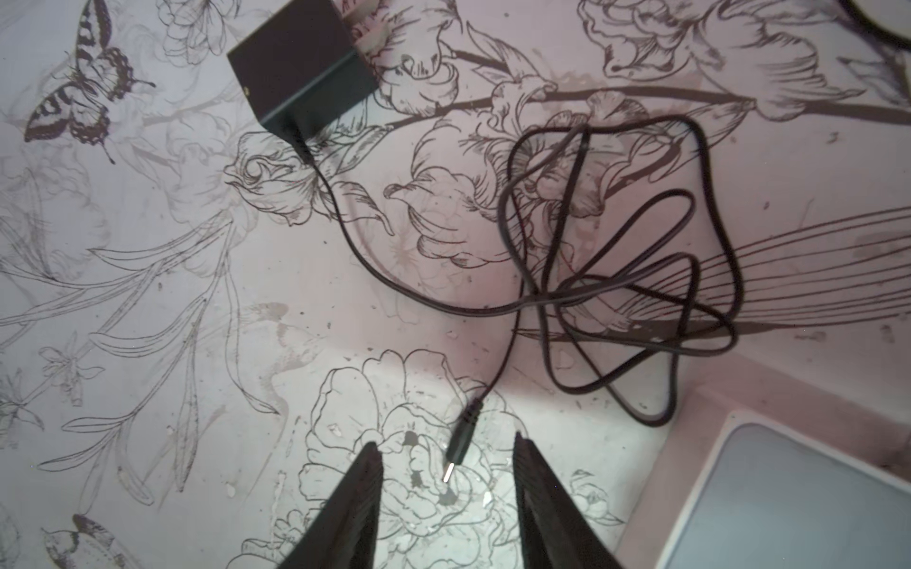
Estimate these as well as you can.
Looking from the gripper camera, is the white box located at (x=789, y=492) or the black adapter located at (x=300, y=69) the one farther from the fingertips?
the black adapter

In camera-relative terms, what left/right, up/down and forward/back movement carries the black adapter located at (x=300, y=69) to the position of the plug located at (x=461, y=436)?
64 millimetres to the right, 140 millimetres down, 10 millimetres forward

